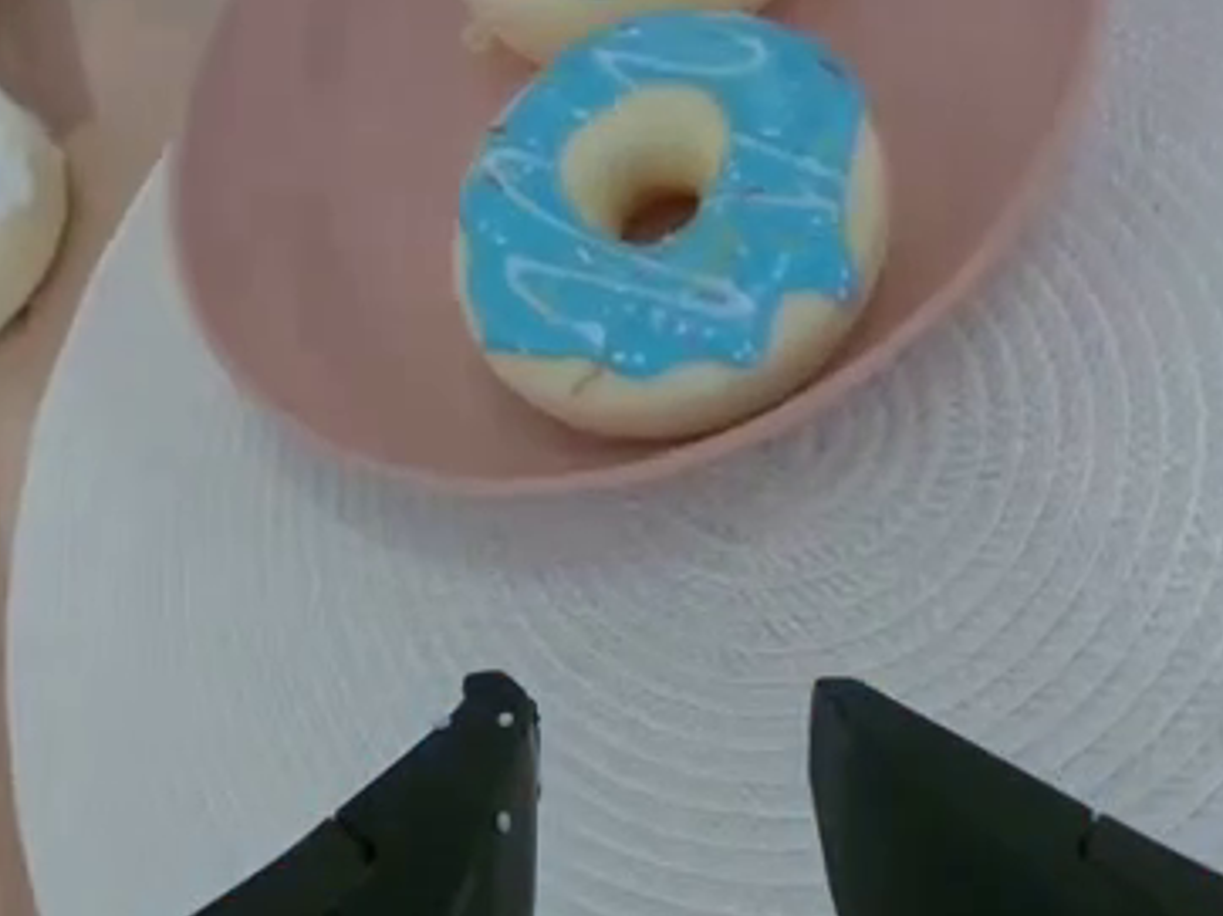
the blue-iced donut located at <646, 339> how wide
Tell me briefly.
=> Around 0.076 m, I'd say.
